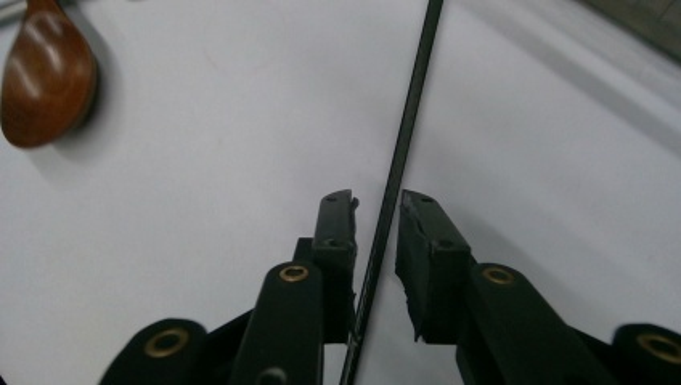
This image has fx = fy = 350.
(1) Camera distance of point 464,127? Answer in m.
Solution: 0.137
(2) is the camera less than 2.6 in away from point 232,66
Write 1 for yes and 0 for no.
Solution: 0
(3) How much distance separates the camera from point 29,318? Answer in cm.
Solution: 14.0
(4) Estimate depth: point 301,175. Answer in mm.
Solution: 140
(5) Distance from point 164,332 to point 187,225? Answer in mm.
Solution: 91
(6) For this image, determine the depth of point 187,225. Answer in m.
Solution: 0.141
